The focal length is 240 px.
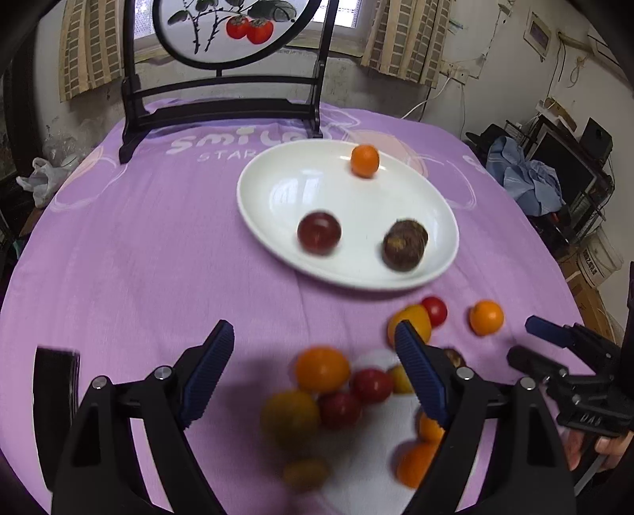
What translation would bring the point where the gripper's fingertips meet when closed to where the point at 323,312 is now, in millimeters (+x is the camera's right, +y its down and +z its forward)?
(8, 8, 70)

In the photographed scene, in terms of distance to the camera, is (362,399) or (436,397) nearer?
(436,397)

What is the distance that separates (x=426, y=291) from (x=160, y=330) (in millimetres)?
251

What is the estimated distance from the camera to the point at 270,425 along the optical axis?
0.387ft

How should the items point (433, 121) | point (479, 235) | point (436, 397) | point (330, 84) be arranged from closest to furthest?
1. point (436, 397)
2. point (479, 235)
3. point (330, 84)
4. point (433, 121)

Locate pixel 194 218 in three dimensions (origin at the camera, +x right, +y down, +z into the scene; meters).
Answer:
(-0.128, -0.046, 0.238)

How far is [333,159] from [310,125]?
103 mm

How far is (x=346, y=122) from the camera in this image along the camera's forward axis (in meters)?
0.445

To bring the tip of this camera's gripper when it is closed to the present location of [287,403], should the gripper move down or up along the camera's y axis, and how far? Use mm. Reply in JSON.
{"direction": "down", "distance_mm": 50}

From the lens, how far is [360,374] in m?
0.156

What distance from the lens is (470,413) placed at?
0.165 ft

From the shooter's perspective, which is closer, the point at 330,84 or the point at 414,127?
the point at 414,127

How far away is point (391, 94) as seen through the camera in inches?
34.91

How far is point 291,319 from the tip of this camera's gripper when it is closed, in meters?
0.065

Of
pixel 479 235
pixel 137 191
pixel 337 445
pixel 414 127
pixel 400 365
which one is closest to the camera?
pixel 337 445

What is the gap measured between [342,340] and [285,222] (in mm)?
133

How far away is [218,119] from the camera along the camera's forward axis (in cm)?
36.0

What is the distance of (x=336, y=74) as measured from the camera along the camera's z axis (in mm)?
805

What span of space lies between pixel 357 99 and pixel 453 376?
1151 millimetres

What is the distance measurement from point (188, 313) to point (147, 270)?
0.215 feet

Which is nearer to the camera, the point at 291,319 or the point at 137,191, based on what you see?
the point at 291,319

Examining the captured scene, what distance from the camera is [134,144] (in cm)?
31.5

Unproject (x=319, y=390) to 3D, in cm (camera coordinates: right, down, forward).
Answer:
(0.4, 8.4, 14.2)

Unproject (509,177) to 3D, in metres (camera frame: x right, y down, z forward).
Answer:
(0.851, -0.361, 0.757)

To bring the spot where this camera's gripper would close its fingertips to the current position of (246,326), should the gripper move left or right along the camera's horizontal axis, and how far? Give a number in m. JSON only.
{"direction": "left", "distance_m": 0.052}

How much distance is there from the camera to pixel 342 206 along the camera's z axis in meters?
0.280

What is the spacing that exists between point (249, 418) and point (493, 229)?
0.416 m
